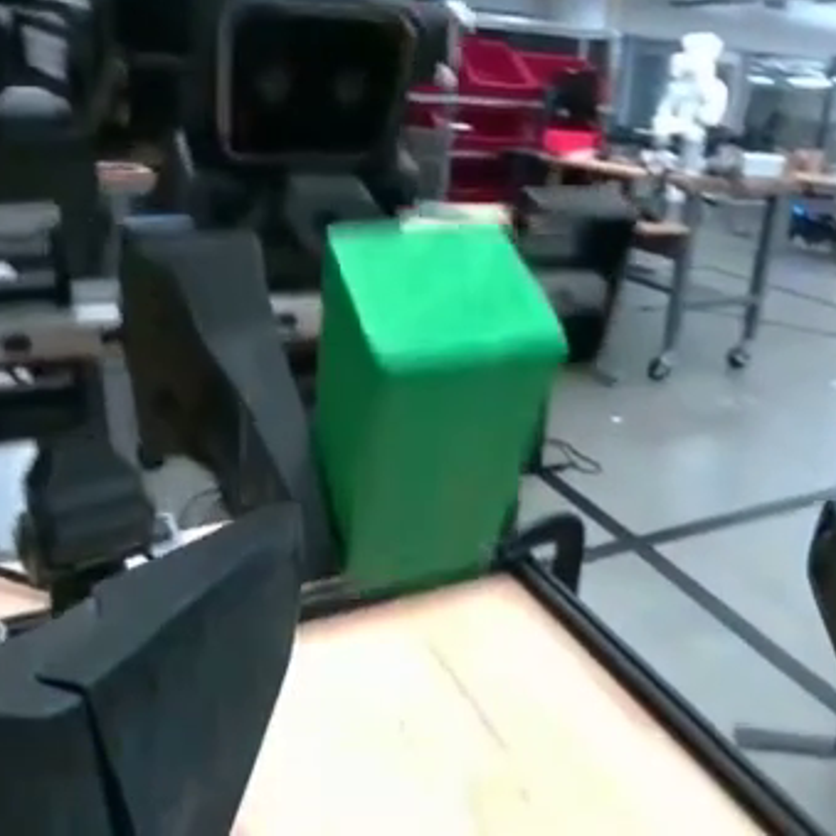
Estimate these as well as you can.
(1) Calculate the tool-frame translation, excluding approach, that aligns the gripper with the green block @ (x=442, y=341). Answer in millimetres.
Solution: left by 16 mm, then up by 22 mm
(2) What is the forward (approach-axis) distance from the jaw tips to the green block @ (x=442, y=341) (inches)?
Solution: ~0.6 in
